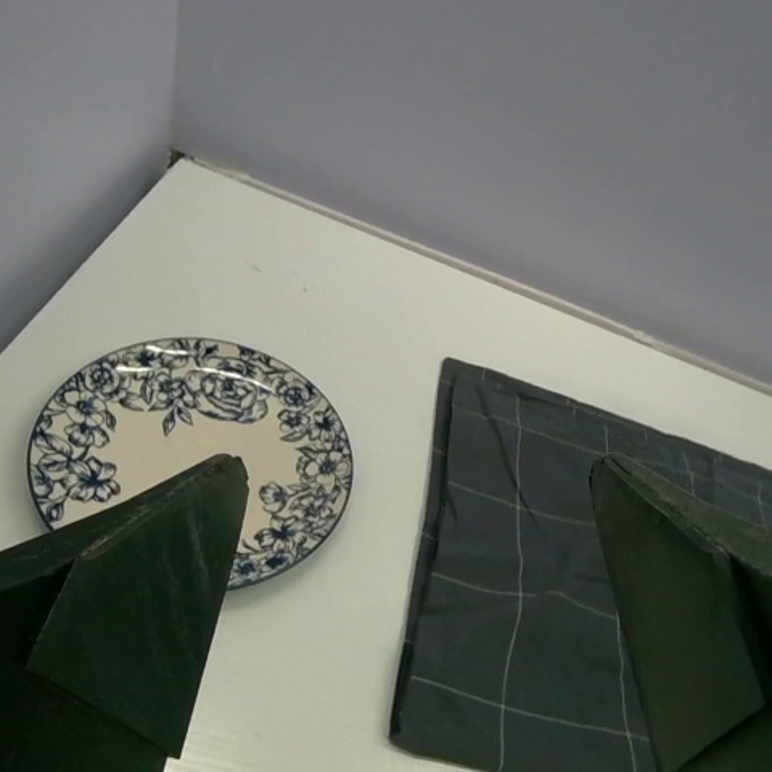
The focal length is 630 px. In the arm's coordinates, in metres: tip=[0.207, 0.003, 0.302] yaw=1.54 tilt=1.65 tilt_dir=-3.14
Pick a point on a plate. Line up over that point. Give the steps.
Plate: at (158, 406)
Where the gripper would land: (245, 768)
Gap right in the picture: about -0.117 m
Gap up in the picture: about 0.234 m
Picture right, in the arm's axes = (cos(yaw), sin(yaw)) = (cos(1.54), sin(1.54)) = (0.031, 1.000)
Picture up, in the arm's axes = (-sin(yaw), cos(yaw)) = (-1.000, 0.031)
Move = gap right * picture right + gap up * picture up = -0.117 * (0.031, 1.000) + 0.234 * (-1.000, 0.031) = (-0.238, -0.110) m
Goal = tip + move = (0.207, 0.003) + (-0.238, -0.110) = (-0.031, -0.107) m
Distance to move = sqrt((-0.238)^2 + (-0.110)^2) = 0.262 m
Lined up before moving (within 0.02 m)? 0.262 >= 0.02, so no
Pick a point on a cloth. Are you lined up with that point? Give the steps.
Cloth: at (515, 682)
Where the gripper would land: (245, 768)
Gap right in the picture: about 0.170 m
Gap up in the picture: about 0.068 m
Picture right, in the arm's axes = (cos(yaw), sin(yaw)) = (cos(1.54), sin(1.54)) = (0.031, 1.000)
Picture up, in the arm's axes = (-sin(yaw), cos(yaw)) = (-1.000, 0.031)
Move = gap right * picture right + gap up * picture up = 0.170 * (0.031, 1.000) + 0.068 * (-1.000, 0.031) = (-0.063, 0.172) m
Goal = tip + move = (0.207, 0.003) + (-0.063, 0.172) = (0.144, 0.175) m
Distance to move = sqrt((-0.063)^2 + 0.172^2) = 0.183 m
Lined up (within 0.02 m)? 0.183 >= 0.02, so no
